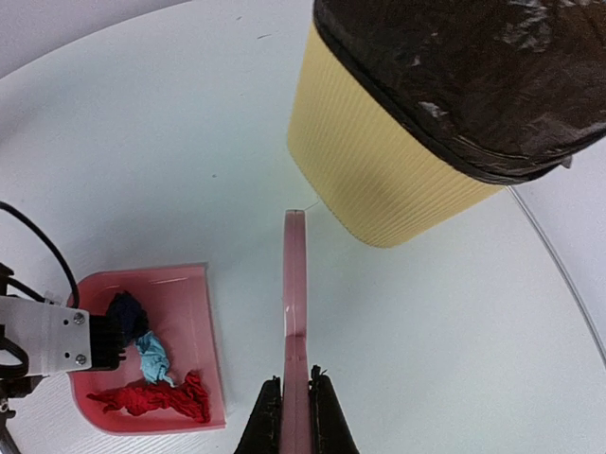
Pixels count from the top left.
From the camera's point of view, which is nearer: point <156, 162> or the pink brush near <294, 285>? pink brush near <294, 285>
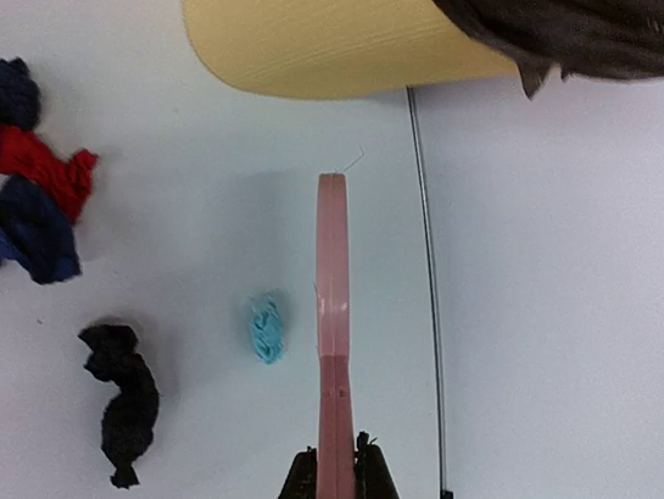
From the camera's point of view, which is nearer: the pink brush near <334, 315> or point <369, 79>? pink brush near <334, 315>
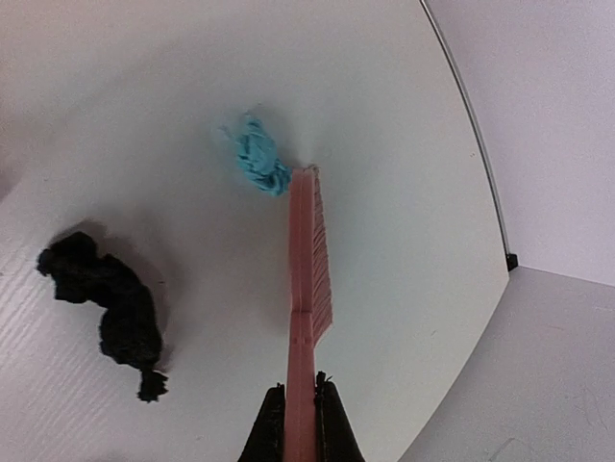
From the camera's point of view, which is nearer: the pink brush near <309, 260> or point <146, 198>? pink brush near <309, 260>
